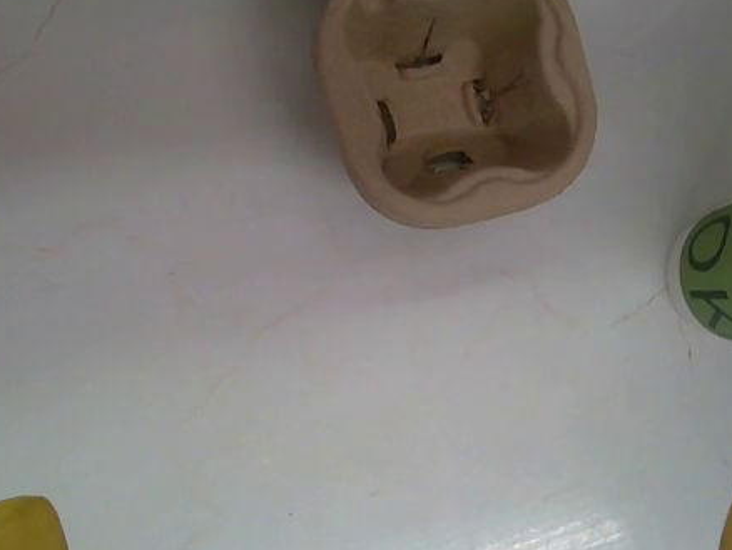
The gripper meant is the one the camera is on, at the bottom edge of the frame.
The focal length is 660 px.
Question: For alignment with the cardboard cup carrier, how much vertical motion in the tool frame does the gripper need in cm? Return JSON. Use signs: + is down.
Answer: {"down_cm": -3.0}

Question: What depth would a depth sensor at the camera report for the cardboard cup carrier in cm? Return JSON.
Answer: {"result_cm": 29.9}

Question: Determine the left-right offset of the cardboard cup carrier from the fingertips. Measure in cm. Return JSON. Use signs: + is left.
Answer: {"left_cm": -2.7}

